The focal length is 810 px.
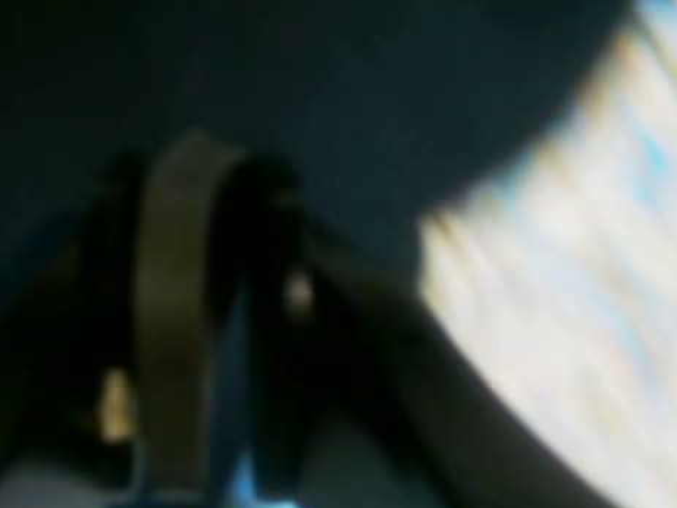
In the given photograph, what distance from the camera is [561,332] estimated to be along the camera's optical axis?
266 mm

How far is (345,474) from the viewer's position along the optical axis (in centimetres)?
8.6

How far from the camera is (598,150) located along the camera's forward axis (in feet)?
0.875

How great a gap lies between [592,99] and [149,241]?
0.679 ft

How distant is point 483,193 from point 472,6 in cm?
5.6

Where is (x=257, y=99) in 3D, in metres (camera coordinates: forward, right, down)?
(0.223, -0.023, -0.043)

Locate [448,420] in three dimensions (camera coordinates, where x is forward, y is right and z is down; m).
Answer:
(0.071, 0.009, 0.014)

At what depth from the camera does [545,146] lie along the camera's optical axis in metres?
0.260

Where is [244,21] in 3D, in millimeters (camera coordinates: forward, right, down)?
(222, -27, -64)

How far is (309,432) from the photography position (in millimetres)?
94

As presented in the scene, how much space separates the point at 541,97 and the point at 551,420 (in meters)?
0.101

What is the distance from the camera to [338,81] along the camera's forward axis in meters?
0.235

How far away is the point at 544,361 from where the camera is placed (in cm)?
26.4

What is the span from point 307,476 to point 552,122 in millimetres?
189

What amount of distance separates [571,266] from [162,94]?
139mm

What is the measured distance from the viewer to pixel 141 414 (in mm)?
91

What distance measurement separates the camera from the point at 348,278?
3.48 inches
